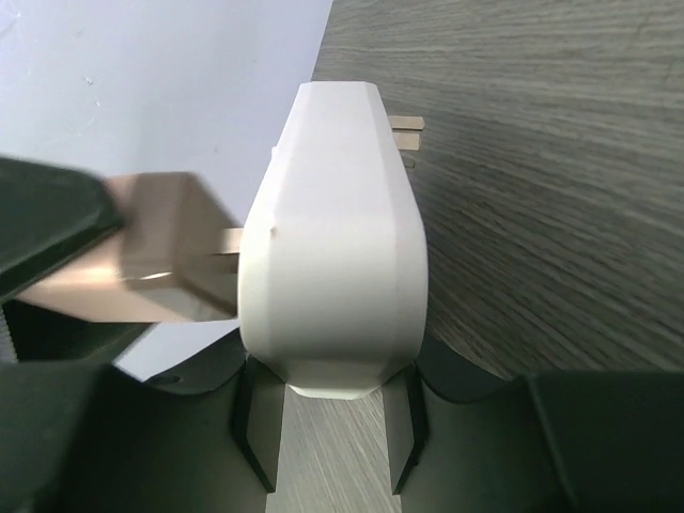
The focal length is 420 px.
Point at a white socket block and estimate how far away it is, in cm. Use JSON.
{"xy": [333, 271], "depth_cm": 7.5}
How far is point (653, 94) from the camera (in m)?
0.099
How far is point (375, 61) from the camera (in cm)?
23.4
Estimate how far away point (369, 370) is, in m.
0.086
